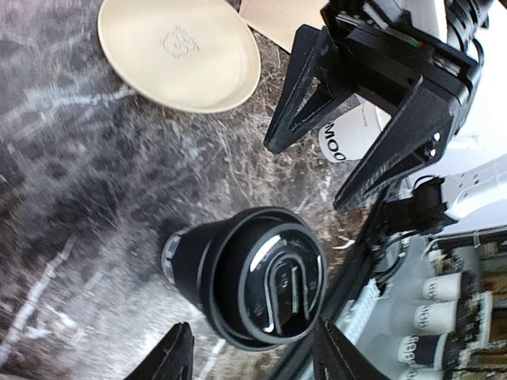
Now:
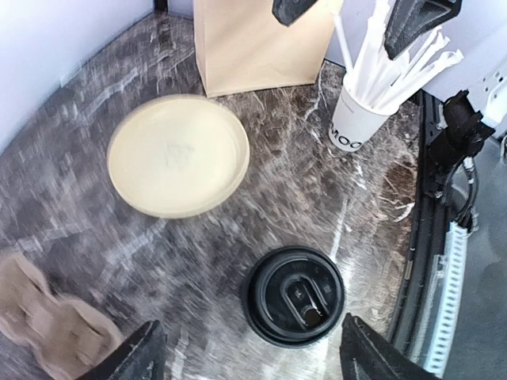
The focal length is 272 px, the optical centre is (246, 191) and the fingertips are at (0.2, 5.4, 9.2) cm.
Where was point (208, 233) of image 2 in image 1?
[162, 137]
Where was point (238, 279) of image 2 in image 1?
[166, 210]
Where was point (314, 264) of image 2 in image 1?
[311, 248]
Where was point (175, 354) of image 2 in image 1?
[45, 269]
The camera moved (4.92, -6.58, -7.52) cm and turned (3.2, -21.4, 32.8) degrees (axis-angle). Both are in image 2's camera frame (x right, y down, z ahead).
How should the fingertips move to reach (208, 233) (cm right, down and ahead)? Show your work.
Same point in image 1: (162, 137)
Lens distortion: small
Without the rotation = (162, 137) rotated by (-3.2, 21.4, -32.8) degrees = (251, 178)
Parallax in y = 178 - 233 = -55 px
Pixels from centre = 178 - 191 = -13 px
Depth = (focal length * move down - pixels from centre * move ahead) / parallax = (272 * (-6.58) - (-13) * (-7.52)) / (-55) = (-1789.76 - 97.76) / (-55) = -1887.52 / (-55) = 34.3 cm
Right of the camera = (x - centre x) * depth / focal length = (208 - 246) * 34.3 / 272 = -4.8 cm
Down from the camera = (y - centre y) * depth / focal length = (233 - 191) * 34.3 / 272 = 5.3 cm
From the fingertips = (right, down, depth) - fingertips = (-4.8, 5.3, 34.3) - (0.2, 5.4, 9.2) = (-5.0, -0.1, 25.1) cm
Between the fingers? no
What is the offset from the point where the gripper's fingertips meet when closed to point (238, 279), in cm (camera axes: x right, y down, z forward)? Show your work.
Same point in image 1: (166, 210)
Lens distortion: small
Without the rotation = (166, 210) rotated by (-3.2, 21.4, -32.8) degrees = (291, 235)
Parallax in x = 291 - 238 = 53 px
Pixels from centre = 291 - 246 = 45 px
Depth = (focal length * move right - pixels from centre * move ahead) / parallax = (272 * 4.92 - 45 * (-7.52)) / 53 = (1338.24 - (-338.4)) / 53 = 1676.64 / 53 = 31.6 cm
Right of the camera ≈ -1.1 cm
Down from the camera ≈ 10.7 cm
From the fingertips = (right, down, depth) - fingertips = (-1.1, 10.7, 31.6) - (0.2, 5.4, 9.2) = (-1.3, 5.3, 22.4) cm
Between the fingers? no
